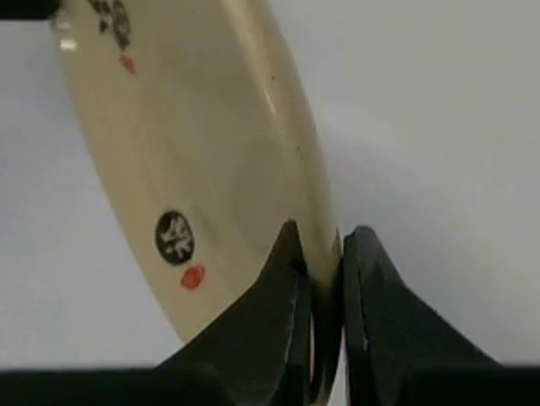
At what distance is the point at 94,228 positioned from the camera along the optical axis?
1.691ft

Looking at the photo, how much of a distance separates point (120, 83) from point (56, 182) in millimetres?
336

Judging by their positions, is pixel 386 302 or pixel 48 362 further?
pixel 48 362

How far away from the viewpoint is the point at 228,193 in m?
0.187

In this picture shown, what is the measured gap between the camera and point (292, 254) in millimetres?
123

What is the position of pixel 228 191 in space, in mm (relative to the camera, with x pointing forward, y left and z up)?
(186, 10, 3)

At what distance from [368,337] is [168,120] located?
13.5cm

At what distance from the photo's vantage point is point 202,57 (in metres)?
0.178

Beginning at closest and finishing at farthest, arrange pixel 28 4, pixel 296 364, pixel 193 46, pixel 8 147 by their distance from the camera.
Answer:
pixel 296 364, pixel 193 46, pixel 28 4, pixel 8 147

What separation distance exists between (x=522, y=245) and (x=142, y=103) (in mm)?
242

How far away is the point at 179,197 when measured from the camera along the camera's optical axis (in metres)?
0.215

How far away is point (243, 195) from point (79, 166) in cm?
38.2

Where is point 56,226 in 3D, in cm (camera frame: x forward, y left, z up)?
(53.1, 15.0, -1.6)

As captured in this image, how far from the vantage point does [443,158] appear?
0.412 metres

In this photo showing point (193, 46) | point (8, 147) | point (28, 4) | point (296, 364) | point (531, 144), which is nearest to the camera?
point (296, 364)

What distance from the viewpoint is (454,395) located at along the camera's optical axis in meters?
0.034

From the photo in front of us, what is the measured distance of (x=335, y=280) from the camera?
114 mm

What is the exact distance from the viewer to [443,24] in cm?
43.2

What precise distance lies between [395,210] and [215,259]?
234mm

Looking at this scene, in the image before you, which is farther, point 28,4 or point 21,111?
point 21,111

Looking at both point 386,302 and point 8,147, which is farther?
point 8,147

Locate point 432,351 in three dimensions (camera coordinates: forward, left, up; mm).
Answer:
(83, -19, -17)
